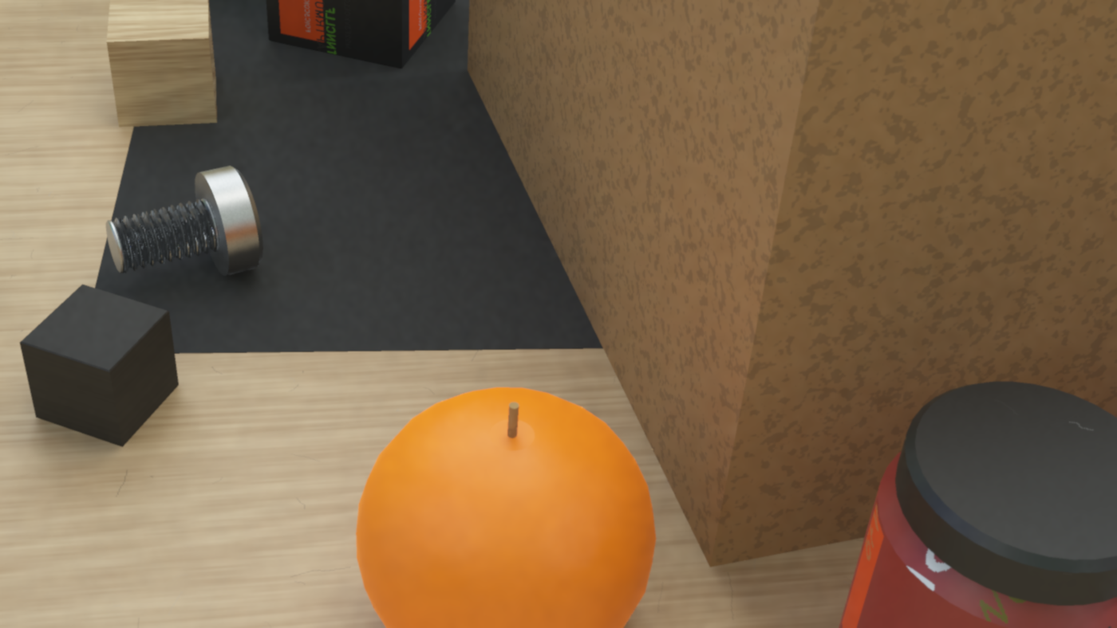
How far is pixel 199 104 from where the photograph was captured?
1.995 ft

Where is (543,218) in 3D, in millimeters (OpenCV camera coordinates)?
(-6, -37, 571)

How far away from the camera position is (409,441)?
382 millimetres

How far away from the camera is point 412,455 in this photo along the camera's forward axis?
0.376m

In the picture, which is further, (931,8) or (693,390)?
(693,390)

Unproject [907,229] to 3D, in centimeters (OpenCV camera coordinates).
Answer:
(8.9, -2.2, 37.7)

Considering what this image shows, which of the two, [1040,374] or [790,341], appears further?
[1040,374]

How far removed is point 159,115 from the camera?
608 millimetres

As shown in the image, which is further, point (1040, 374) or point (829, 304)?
point (1040, 374)

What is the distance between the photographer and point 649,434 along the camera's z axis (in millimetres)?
481

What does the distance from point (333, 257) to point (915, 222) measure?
24.5 centimetres

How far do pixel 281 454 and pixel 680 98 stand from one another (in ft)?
0.559

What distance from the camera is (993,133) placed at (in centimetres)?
36.5

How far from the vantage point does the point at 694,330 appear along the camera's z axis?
0.428 metres

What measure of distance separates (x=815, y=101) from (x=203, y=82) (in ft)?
1.096

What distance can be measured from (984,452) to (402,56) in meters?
0.381

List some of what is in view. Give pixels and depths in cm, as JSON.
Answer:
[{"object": "block", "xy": [100, 364], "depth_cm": 44.7}]

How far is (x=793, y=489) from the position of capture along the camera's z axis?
43.1cm
